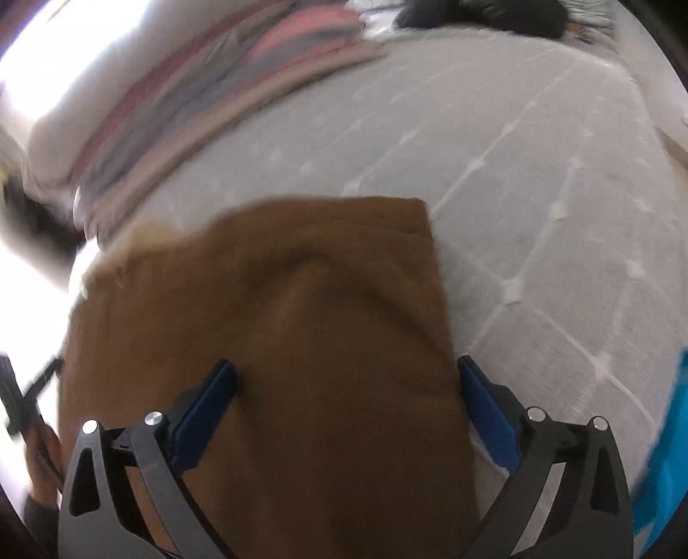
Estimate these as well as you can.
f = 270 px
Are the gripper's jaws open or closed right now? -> They're open.
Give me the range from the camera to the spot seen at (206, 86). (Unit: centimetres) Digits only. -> 36.7
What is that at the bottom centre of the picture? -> It's a piece of brown cloth.
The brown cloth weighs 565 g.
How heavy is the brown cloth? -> The brown cloth weighs 565 g.
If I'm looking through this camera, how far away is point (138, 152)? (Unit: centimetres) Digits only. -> 41.3
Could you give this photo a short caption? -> A robot gripper reaches towards brown fabric lying on a grey patterned bedspread.
